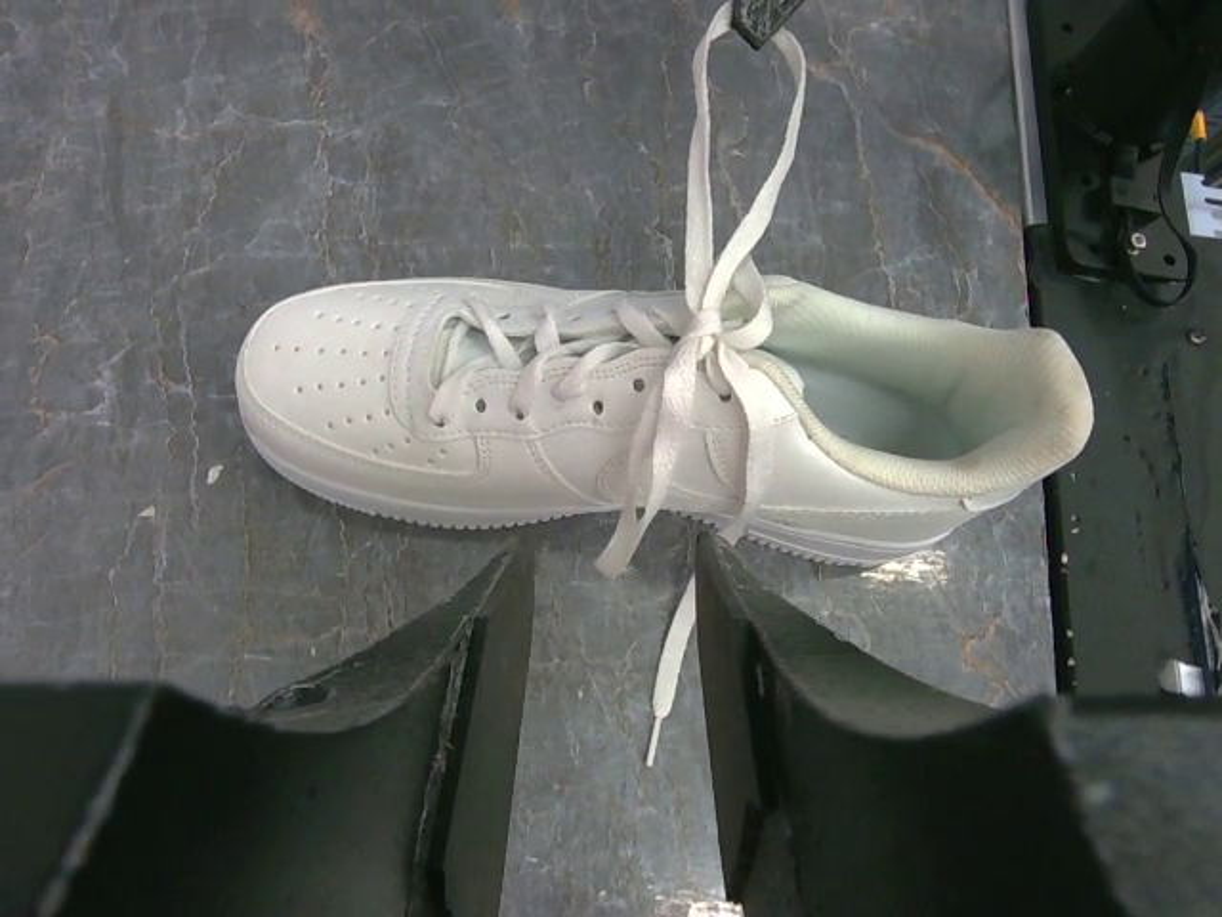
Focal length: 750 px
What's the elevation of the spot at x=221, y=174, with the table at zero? 0.0cm
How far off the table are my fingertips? 15.2cm
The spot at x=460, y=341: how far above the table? 6.8cm
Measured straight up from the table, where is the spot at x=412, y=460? 5.3cm
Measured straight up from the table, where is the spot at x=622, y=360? 9.9cm
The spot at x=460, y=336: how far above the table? 6.8cm
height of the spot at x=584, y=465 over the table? 7.0cm
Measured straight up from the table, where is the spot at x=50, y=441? 0.0cm
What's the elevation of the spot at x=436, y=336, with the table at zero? 7.3cm
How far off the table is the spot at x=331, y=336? 5.8cm
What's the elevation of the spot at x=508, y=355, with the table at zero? 7.7cm
